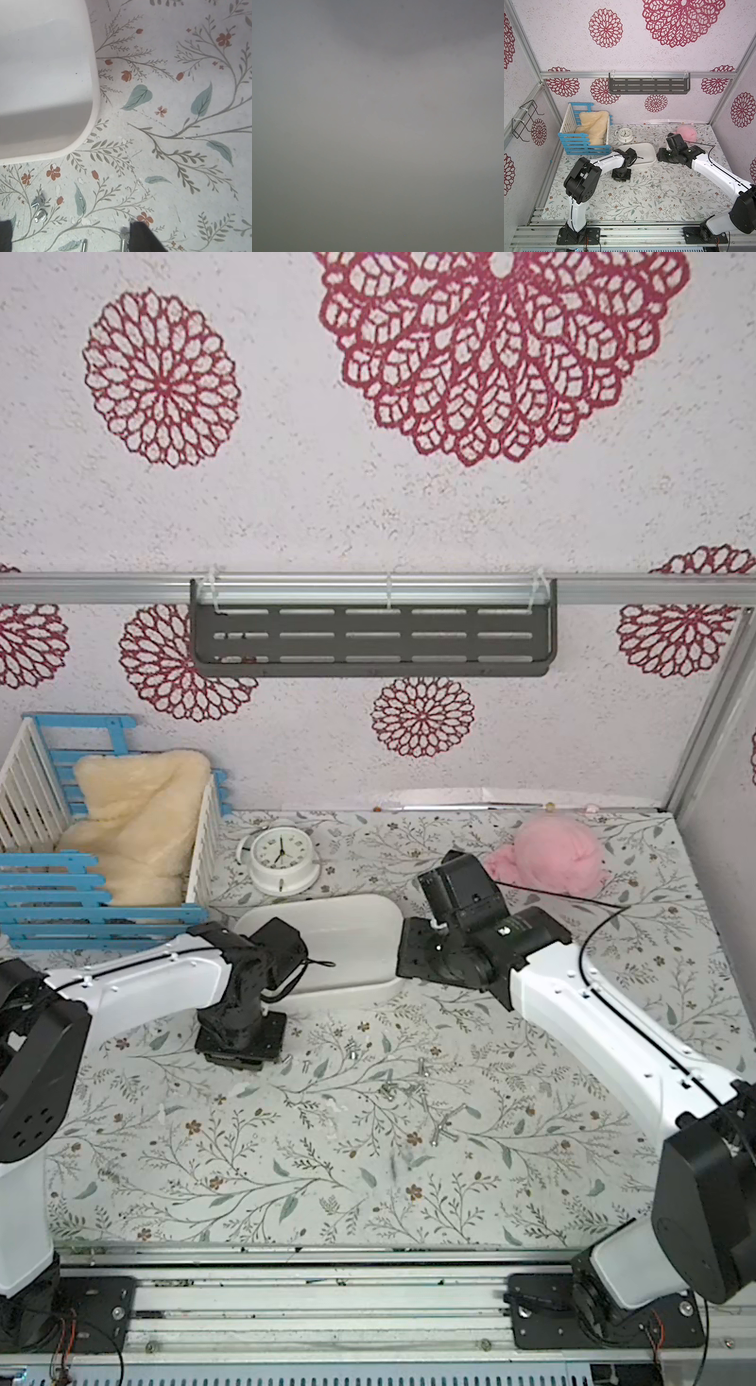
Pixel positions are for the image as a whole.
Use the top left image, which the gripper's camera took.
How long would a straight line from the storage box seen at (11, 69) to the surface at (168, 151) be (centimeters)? Around 20.1 centimeters
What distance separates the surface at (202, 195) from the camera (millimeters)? Around 256 millimeters
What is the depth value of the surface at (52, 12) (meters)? Around 0.248 meters
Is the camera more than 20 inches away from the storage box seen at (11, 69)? No
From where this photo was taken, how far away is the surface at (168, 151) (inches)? Around 10.2 inches
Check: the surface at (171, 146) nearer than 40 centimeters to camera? Yes
